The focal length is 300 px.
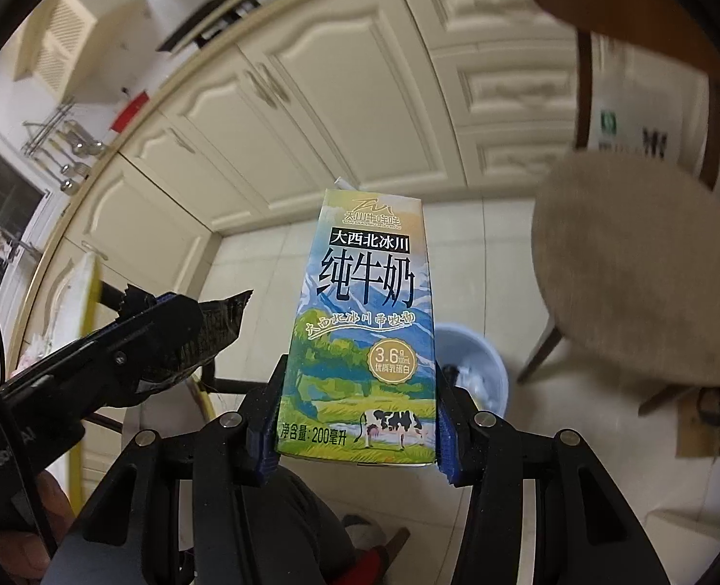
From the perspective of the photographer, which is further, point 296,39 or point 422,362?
point 296,39

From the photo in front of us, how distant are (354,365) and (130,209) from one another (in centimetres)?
134.6

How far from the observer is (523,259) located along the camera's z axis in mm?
763

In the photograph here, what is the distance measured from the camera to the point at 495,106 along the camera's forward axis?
55.9 cm

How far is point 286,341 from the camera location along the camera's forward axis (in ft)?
3.191

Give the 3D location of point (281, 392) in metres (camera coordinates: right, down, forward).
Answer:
(-0.025, 0.032, 0.089)

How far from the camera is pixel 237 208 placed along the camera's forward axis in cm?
116.4

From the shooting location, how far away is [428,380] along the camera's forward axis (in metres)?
0.090

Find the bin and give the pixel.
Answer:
[479,359]

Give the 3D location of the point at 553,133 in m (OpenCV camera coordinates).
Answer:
(0.494, -0.402, 0.564)

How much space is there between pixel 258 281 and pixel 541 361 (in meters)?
1.036

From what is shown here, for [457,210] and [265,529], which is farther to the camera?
[457,210]

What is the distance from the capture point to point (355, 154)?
812 mm

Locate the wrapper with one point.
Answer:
[204,329]

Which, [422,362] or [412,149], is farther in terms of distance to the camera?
[412,149]

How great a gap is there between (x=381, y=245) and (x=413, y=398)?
61 millimetres

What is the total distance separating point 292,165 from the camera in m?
0.897

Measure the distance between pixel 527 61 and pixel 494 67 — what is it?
80 millimetres

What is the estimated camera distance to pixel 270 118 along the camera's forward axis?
71.7 cm
